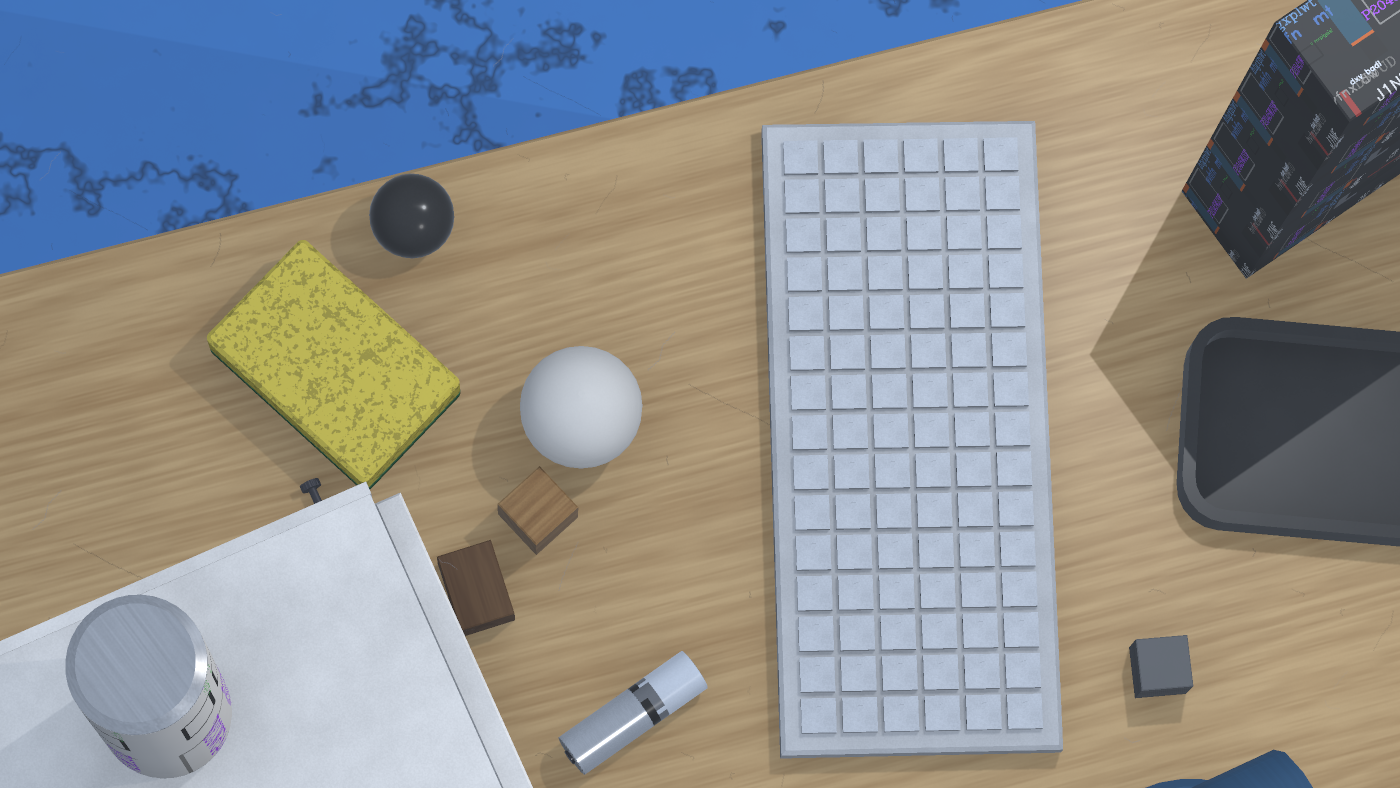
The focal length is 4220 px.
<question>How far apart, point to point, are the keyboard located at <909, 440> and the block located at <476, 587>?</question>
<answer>0.21 meters</answer>
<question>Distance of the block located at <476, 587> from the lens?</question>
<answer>1.94 meters</answer>
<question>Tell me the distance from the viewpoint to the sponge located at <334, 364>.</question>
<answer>1.96 meters</answer>
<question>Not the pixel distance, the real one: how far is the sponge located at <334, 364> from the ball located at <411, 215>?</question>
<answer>0.08 meters</answer>
